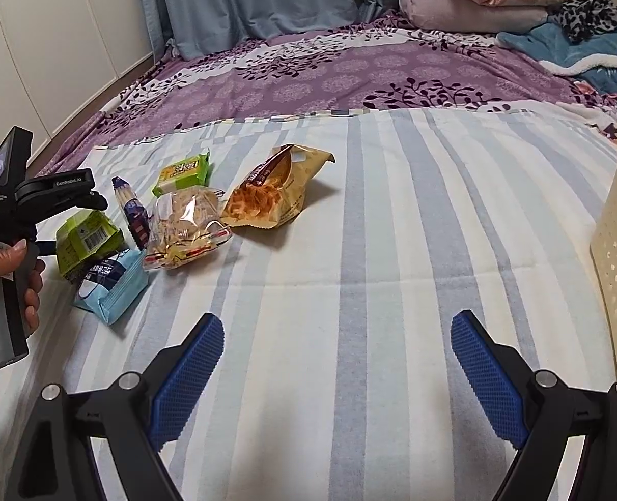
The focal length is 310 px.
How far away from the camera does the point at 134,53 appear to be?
1.030 m

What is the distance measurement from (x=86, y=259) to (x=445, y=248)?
321mm

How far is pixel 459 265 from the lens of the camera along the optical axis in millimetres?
203

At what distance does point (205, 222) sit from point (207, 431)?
0.156 meters

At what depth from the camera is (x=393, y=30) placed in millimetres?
906

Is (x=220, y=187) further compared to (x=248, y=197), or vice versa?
(x=220, y=187)

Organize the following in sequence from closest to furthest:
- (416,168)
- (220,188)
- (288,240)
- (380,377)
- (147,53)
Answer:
(380,377)
(288,240)
(416,168)
(220,188)
(147,53)

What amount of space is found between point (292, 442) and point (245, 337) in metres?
0.079

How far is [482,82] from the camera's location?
57.6 centimetres

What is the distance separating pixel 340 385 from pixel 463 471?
3.44 inches

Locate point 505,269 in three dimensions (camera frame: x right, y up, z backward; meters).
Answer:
(0.138, -0.016, -0.190)

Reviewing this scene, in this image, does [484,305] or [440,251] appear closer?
[484,305]

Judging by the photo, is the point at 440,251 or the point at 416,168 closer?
the point at 440,251

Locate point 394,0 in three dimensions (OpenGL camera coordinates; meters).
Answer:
(0.356, 1.100, -1.016)

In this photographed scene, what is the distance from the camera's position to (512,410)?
60 millimetres

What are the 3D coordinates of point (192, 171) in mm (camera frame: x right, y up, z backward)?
(-137, 89, -340)

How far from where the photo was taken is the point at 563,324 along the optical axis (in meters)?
0.149

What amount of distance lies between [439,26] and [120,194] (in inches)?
44.77

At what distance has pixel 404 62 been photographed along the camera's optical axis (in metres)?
0.703

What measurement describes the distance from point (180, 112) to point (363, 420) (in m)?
0.847

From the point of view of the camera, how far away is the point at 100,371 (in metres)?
0.206

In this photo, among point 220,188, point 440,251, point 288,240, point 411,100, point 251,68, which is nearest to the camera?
point 440,251

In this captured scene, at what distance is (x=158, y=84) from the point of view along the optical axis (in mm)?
1029
